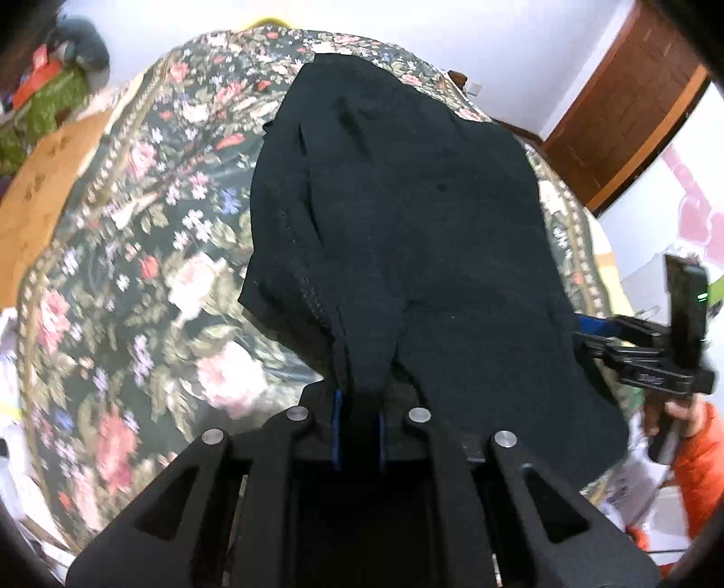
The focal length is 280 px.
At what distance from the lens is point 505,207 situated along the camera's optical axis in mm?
230

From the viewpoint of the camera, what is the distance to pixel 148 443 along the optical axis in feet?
0.309

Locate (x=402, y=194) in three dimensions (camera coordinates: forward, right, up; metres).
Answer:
(0.186, 0.028, 0.068)

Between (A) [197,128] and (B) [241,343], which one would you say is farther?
(A) [197,128]

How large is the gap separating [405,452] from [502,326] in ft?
0.398

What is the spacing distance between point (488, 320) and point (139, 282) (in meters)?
0.236

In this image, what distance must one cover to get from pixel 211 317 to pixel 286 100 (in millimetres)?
211

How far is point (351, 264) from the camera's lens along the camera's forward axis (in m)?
0.139

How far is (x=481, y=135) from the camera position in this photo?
0.911 feet

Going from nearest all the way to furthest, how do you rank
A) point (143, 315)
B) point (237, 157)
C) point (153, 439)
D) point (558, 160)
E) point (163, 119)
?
point (153, 439) → point (143, 315) → point (237, 157) → point (163, 119) → point (558, 160)

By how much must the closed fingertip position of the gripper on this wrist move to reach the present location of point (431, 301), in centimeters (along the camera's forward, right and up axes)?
(2.0, 3.8, 2.9)

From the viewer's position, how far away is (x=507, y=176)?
25.5cm

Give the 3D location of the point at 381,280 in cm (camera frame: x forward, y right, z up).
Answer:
(13.8, 0.9, 0.6)

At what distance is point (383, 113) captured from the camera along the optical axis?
228 mm

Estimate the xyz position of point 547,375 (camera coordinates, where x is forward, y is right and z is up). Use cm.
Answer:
(15.3, 12.5, -5.7)

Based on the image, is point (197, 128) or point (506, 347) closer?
point (506, 347)

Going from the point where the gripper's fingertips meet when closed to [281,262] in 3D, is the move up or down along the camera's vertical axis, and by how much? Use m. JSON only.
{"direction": "up", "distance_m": 0.049}

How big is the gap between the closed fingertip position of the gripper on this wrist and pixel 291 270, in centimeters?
5.6

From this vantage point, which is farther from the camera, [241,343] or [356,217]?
[356,217]

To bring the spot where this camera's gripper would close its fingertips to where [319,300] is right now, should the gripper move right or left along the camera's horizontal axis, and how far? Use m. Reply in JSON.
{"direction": "left", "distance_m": 0.019}

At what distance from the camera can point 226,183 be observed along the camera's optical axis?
0.186 metres

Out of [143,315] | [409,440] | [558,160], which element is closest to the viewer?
[409,440]

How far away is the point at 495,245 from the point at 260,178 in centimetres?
18.0

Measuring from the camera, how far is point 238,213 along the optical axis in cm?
17.8

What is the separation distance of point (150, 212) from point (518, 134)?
2.455 meters

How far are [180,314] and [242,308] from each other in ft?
0.130

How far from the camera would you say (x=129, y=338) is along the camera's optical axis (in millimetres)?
125
